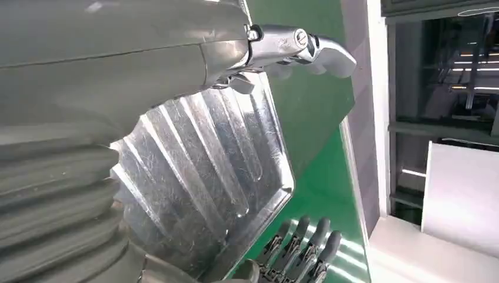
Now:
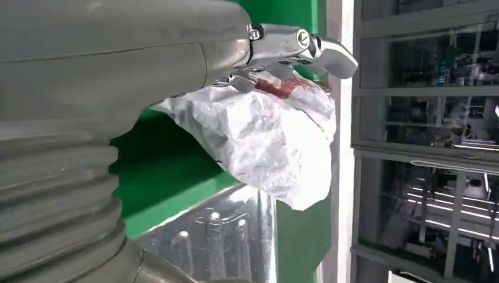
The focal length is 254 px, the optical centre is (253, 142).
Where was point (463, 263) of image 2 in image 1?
out of view
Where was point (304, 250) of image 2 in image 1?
[320, 103]
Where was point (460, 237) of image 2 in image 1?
out of view
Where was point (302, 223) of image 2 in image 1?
[313, 71]
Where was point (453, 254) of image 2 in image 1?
out of view
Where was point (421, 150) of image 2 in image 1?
out of view
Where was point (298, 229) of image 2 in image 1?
[307, 77]
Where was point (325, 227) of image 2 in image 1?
[344, 81]
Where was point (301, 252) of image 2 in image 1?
[317, 104]
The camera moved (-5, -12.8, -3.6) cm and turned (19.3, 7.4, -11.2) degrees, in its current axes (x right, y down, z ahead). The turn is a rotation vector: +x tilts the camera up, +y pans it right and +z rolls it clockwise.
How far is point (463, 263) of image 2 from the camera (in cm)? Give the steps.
Same point in image 1: out of view, so can't triangulate
Depth ~ 194.8 cm
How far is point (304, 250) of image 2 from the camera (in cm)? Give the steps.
Same point in image 1: (320, 103)
Lens distortion: small
With the camera's turn undone = (320, 103) rotated by (-19.3, -7.4, 11.2) degrees = (284, 199)
Parallax in y = 199 - 250 = -51 px
Pixels from centre = 199 - 142 = 57 px
Depth = (focal length * move down - pixels from centre * move ahead) / parallax = (254 * (-12.8) - 57 * (-3.6)) / (-51) = (-3251.2 - (-205.2)) / (-51) = -3046 / (-51) = 59.7 cm
